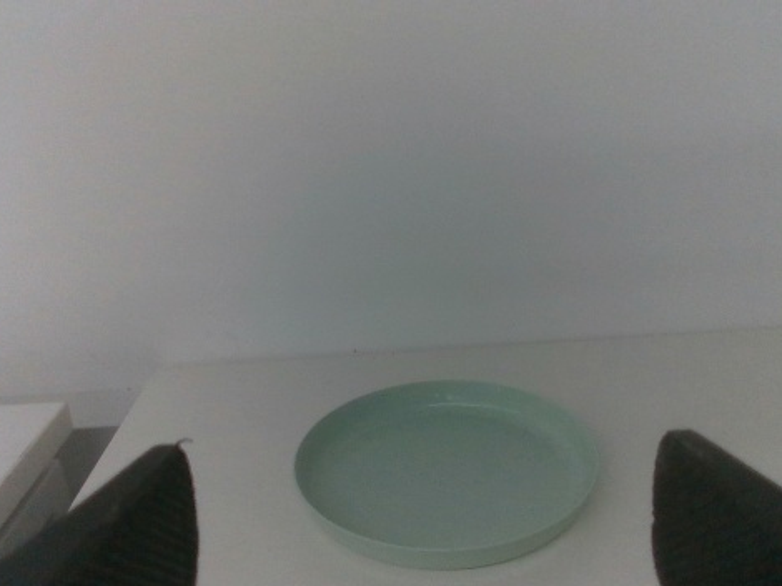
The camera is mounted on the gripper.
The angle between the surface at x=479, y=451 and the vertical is 89°.
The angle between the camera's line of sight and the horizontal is 20°.
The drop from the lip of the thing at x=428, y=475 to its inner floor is 0.014 metres.
